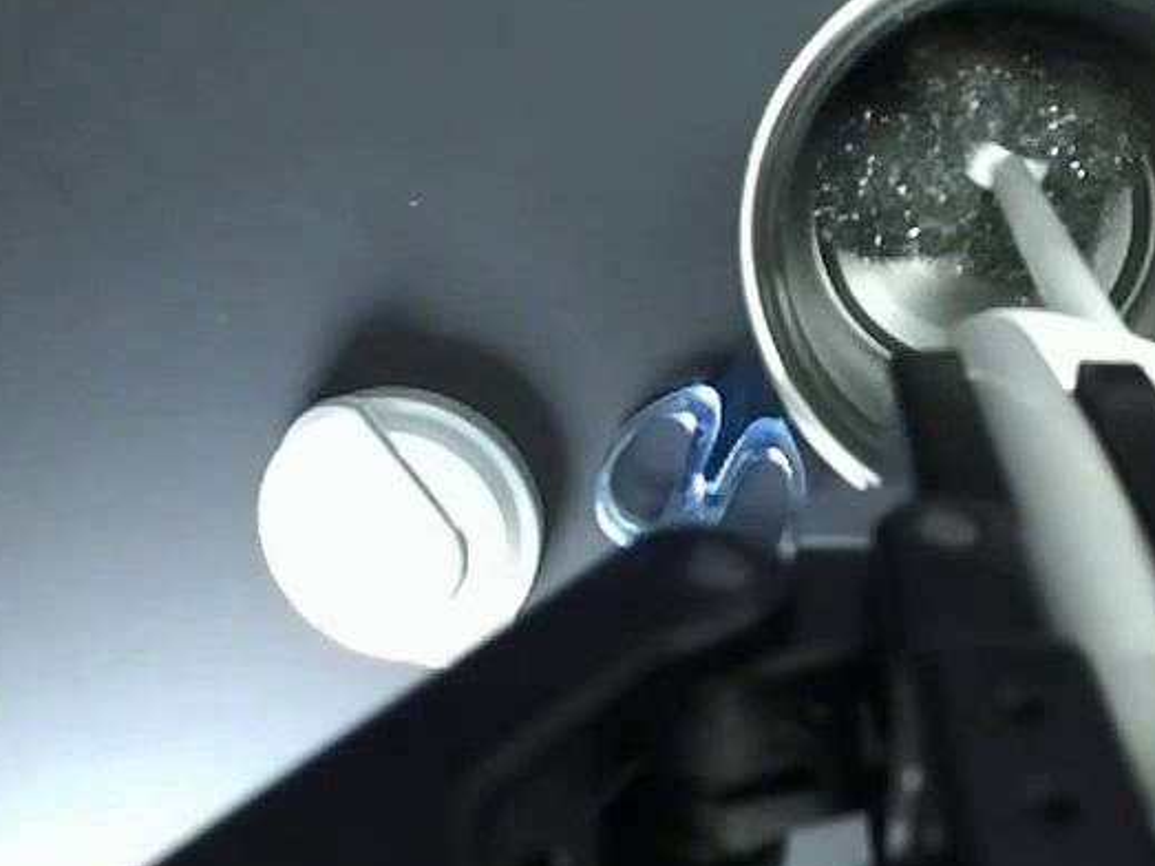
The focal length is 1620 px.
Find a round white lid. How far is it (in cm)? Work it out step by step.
Location: (398, 502)
Endpoints: (259, 501), (538, 547)
Span in pixels = sqrt((538 - 259)^2 + (547 - 501)^2) = 283 px
Actual span: about 8.6 cm
Depth = focal length * actual span / span in pixels = 1620 * 8.6 / 283 = 49.2 cm
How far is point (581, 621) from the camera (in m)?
0.114
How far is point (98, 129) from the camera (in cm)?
47.9
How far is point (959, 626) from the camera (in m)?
0.110
